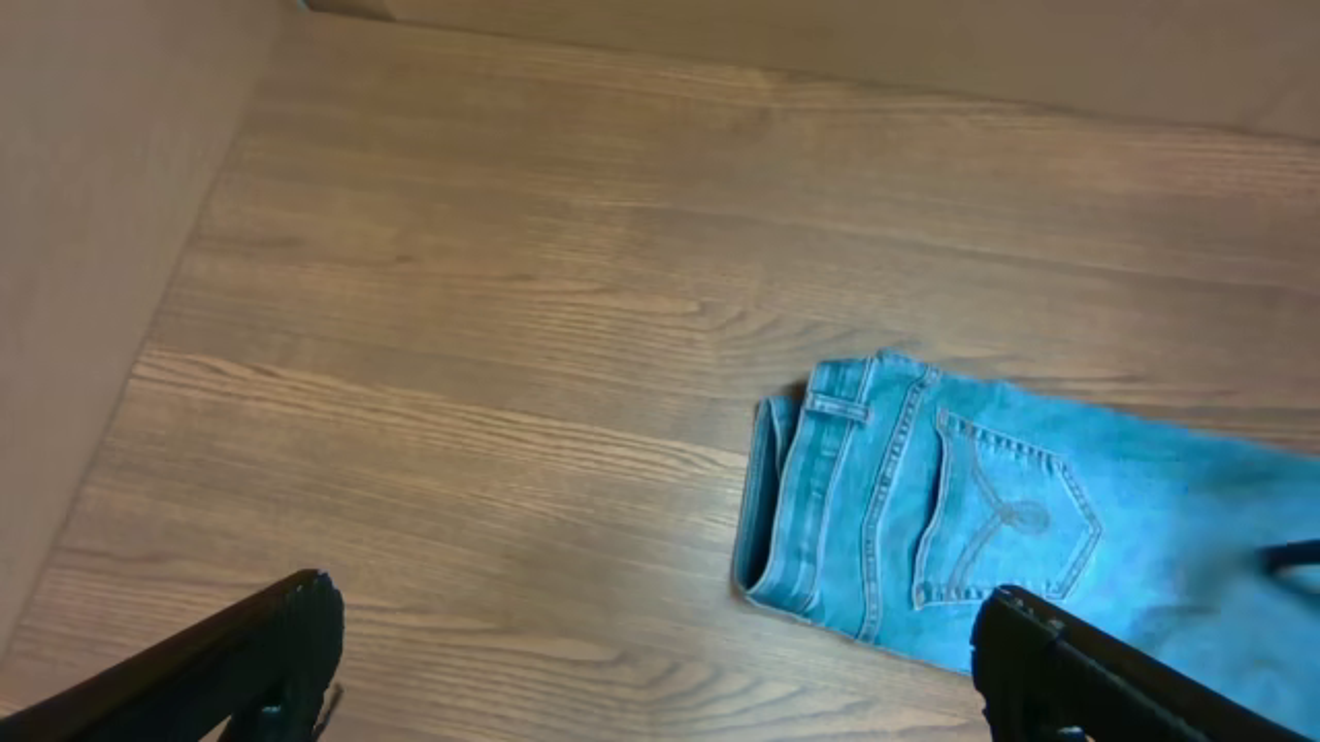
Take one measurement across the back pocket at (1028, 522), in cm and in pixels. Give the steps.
Actual span ≈ 12.6 cm
Opposite edges: (936, 509), (1099, 533)
Span in the image = √((1099 − 936)² + (533 − 509)²) = 165 px
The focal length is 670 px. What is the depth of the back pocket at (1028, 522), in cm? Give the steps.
Depth = focal length × actual span ÷ span in the image = 670 × 12.6 ÷ 165 = 51.2 cm
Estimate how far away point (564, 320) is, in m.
0.57
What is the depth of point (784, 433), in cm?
53.0
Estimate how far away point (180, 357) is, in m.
0.57
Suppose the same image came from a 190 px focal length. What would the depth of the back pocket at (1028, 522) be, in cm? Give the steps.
Depth = focal length × actual span ÷ span in the image = 190 × 12.6 ÷ 165 = 14.5 cm
